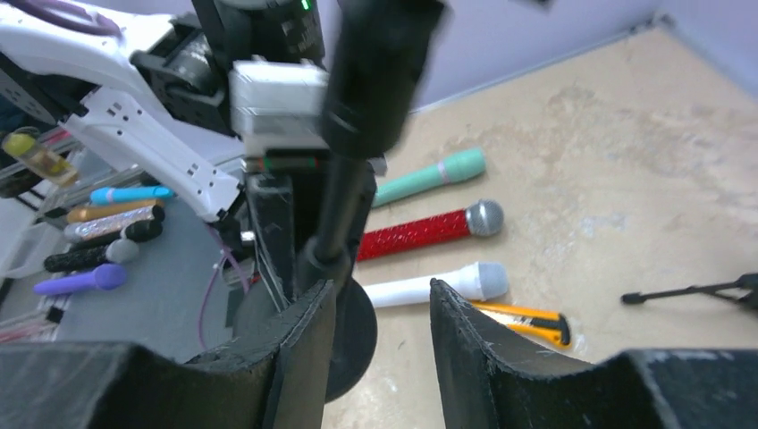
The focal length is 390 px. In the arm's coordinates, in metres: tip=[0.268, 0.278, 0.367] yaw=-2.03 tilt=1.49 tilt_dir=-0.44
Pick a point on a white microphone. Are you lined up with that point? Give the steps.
White microphone: at (477, 281)
Going straight down, the gripper lands: below the picture
Offset right in the picture ~ 0.022 m
Offset up in the picture ~ 0.161 m
Picture right, in the arm's axes = (cos(yaw), sin(yaw)) = (cos(-2.03), sin(-2.03)) = (-0.443, -0.896)
Picture up, in the arm's axes = (-sin(yaw), cos(yaw)) = (0.896, -0.443)
Move = offset right * picture right + offset up * picture up = 0.022 * (-0.443, -0.896) + 0.161 * (0.896, -0.443) = (0.135, -0.091) m
Goal = tip + move = (0.268, 0.278) + (0.135, -0.091) = (0.403, 0.187) m
Distance to move = sqrt(0.135**2 + (-0.091)**2) = 0.163 m
Lined up (within 0.02 m)? 0.163 >= 0.02, so no
